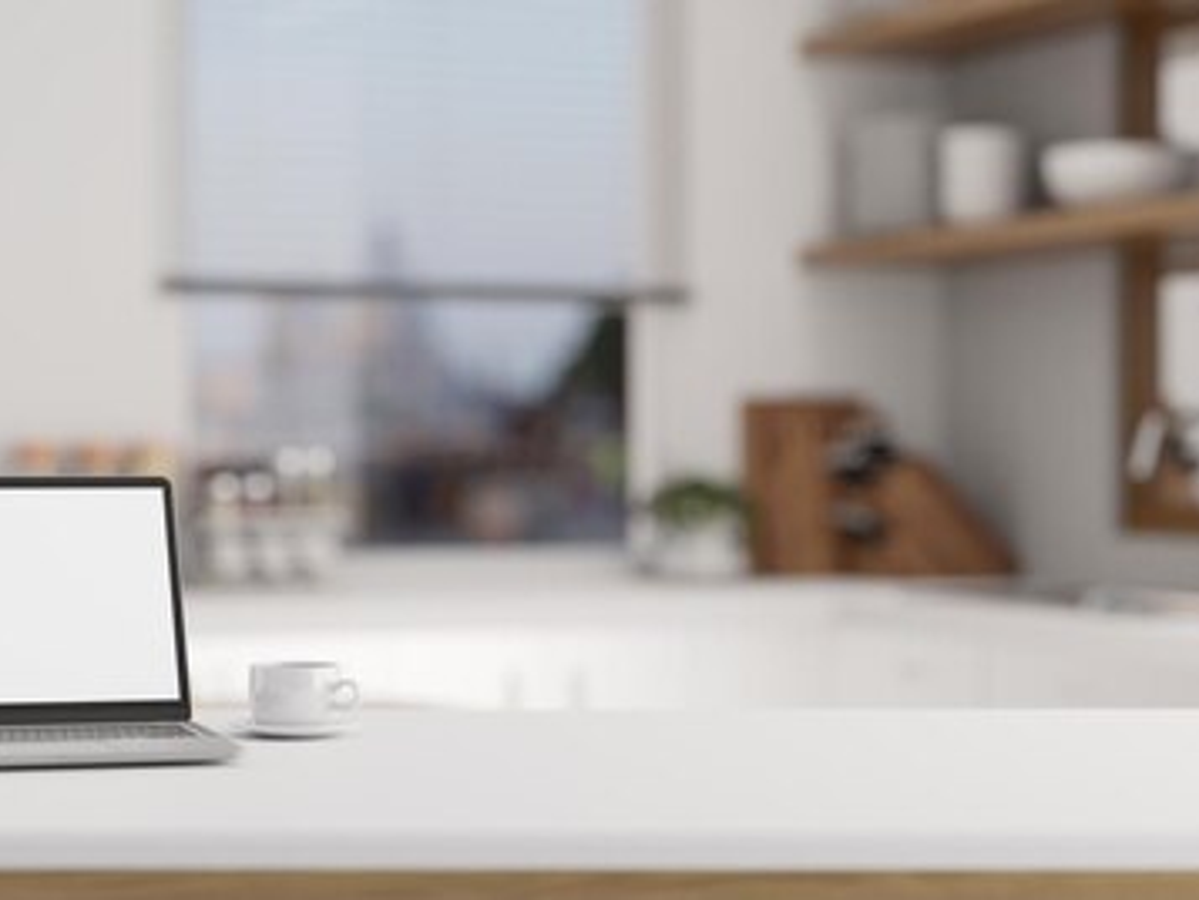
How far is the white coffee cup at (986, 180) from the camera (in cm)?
572.3
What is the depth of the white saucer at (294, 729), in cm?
265.6
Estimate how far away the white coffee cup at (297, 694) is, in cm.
265.8
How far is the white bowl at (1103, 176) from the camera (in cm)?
535.2
